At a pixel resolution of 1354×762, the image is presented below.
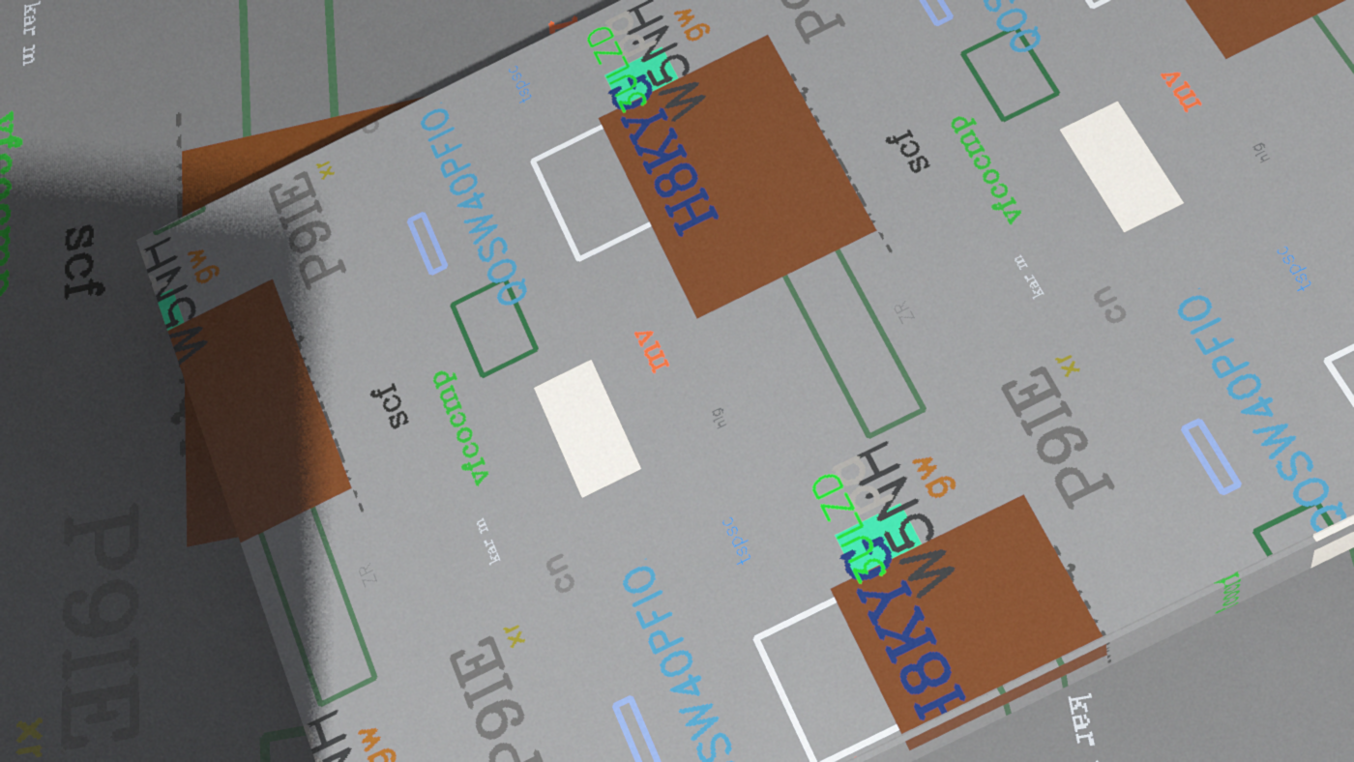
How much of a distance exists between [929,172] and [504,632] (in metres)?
0.112

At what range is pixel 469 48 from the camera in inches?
16.43

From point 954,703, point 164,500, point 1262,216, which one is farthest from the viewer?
point 164,500

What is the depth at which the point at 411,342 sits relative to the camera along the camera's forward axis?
0.375 metres

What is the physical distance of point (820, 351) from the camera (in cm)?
35.7

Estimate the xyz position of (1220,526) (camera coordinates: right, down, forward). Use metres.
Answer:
(0.088, 0.024, 0.329)

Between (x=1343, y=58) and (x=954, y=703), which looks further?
(x=1343, y=58)

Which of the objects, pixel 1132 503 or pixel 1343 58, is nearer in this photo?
pixel 1132 503

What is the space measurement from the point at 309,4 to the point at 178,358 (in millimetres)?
90

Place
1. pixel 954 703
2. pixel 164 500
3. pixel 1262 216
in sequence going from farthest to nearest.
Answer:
pixel 164 500 → pixel 1262 216 → pixel 954 703

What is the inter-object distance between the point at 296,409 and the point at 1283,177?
18.1 cm

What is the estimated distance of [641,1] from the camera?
1.296ft

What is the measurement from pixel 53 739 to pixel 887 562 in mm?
158

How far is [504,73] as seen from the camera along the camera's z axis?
39.5cm

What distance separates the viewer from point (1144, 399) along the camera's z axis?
34.1 cm

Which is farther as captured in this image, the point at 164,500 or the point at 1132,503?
the point at 164,500

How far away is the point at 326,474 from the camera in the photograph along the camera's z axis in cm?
36.8

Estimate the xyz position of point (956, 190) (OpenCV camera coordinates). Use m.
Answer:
(0.050, -0.034, 0.364)

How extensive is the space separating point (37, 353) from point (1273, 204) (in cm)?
24.0

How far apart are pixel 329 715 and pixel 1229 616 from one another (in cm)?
15.3

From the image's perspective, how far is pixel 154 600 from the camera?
38.2 cm

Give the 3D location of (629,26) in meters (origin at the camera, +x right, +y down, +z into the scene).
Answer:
(-0.009, -0.068, 0.393)

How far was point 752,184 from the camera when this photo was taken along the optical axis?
37.3 cm
